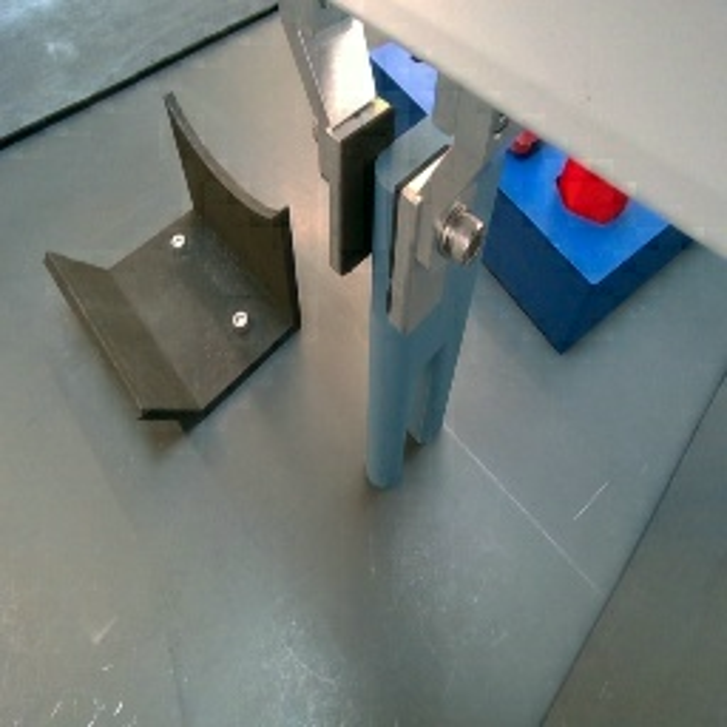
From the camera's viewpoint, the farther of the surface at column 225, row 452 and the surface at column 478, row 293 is the surface at column 478, row 293.
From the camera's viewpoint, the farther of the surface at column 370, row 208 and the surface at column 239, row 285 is the surface at column 239, row 285.
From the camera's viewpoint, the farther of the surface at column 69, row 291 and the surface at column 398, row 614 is the surface at column 69, row 291.
